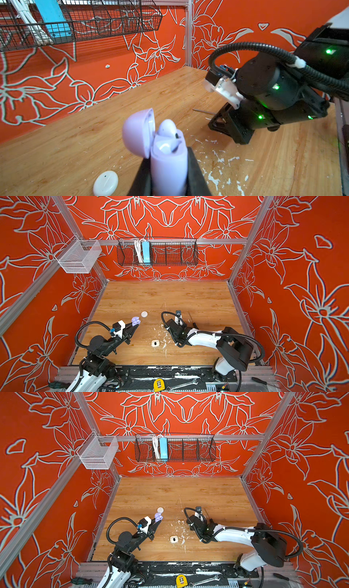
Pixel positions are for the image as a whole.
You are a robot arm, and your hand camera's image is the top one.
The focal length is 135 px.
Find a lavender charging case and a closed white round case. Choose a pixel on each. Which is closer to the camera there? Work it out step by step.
Lavender charging case: at (168, 176), depth ≈ 6.6 cm
Closed white round case: at (106, 185), depth ≈ 28.3 cm
Comparison: 6.6 < 28.3
Closer: lavender charging case
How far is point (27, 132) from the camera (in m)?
0.488
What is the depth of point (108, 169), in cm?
33.0
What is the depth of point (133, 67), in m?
0.734
